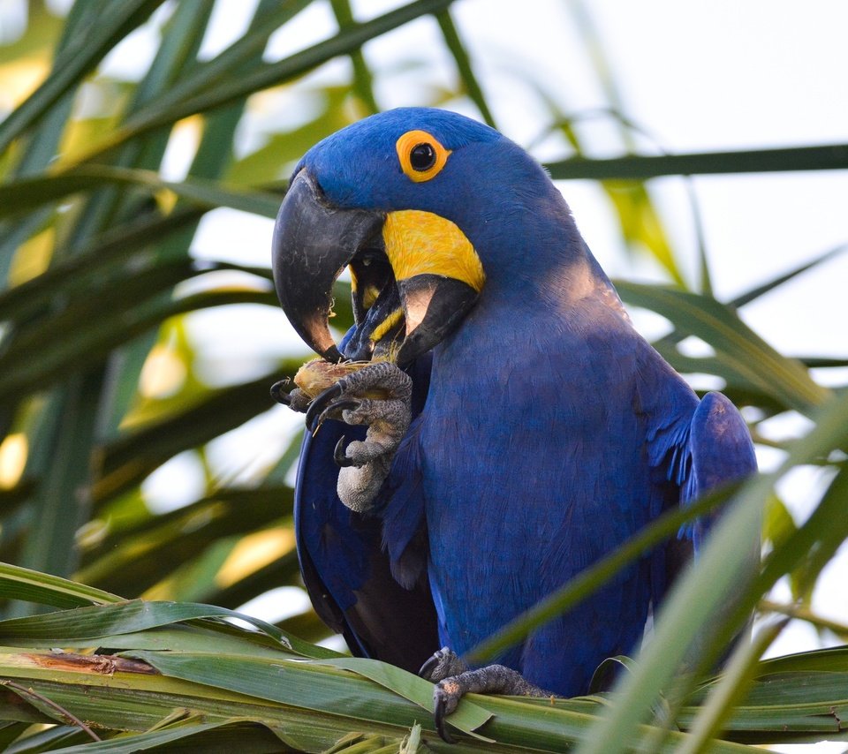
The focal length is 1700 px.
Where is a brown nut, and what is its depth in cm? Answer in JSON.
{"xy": [323, 374], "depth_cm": 97.9}
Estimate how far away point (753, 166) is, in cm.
89.4
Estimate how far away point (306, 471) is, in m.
1.063
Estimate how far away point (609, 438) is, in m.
0.987
